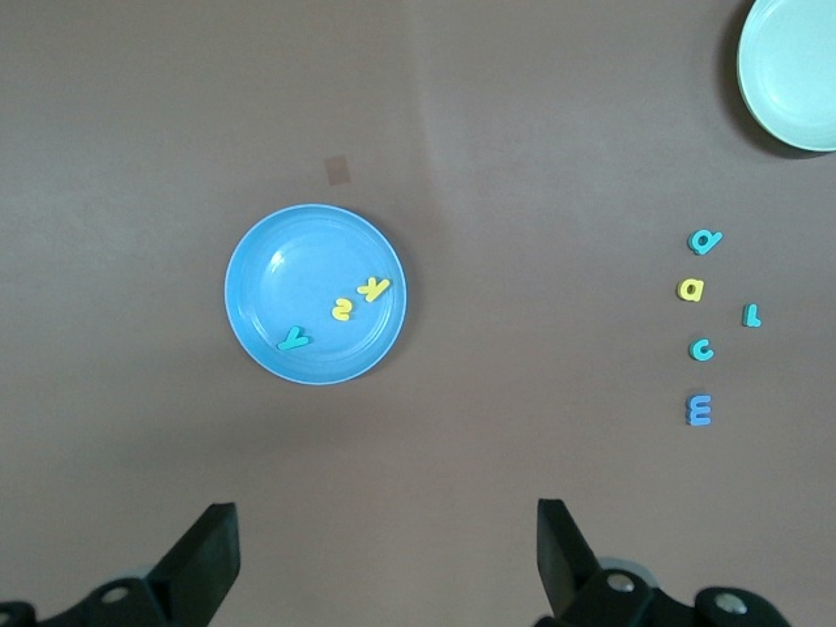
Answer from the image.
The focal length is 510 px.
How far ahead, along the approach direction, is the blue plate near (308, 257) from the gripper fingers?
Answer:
Ignoring sideways offset, the blue plate near (308, 257) is ahead of the fingertips along the approach axis by 40.8 cm.
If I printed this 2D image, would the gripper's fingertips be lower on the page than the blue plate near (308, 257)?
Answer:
Yes.
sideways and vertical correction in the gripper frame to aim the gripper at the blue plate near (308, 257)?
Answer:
The sideways and vertical offset from the gripper's axis to the blue plate near (308, 257) is 11.6 cm to the left and 9.5 cm up.
